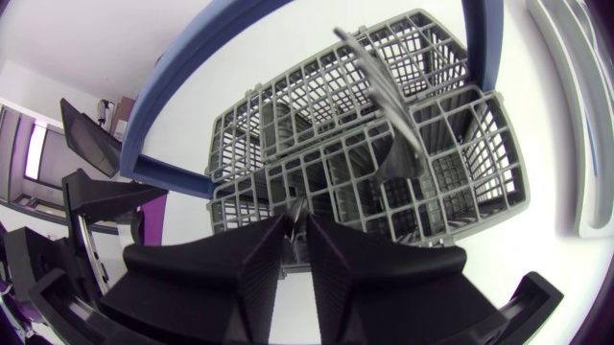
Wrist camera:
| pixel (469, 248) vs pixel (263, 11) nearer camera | pixel (263, 11) |
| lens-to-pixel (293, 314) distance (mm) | 234 |
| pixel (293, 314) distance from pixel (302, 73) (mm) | 278 |
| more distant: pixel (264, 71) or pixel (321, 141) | pixel (264, 71) |
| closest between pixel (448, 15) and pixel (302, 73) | pixel (302, 73) |
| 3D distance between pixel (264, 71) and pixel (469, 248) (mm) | 413 |
